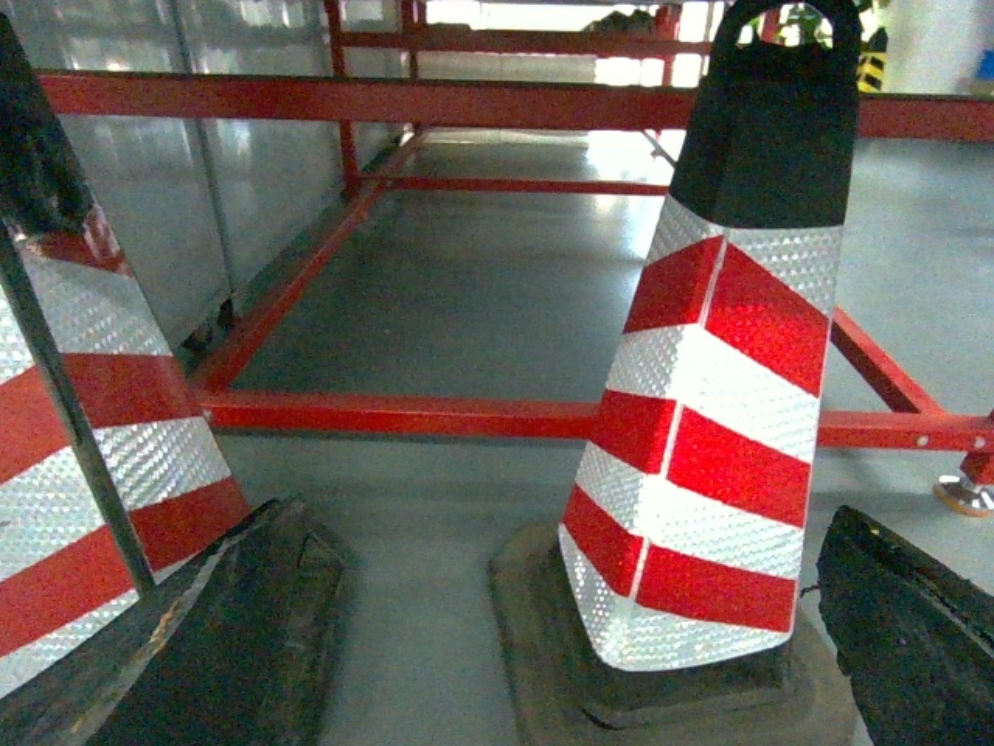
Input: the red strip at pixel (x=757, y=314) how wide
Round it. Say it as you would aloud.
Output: Five centimetres
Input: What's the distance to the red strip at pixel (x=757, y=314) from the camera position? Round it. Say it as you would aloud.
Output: Forty-six centimetres
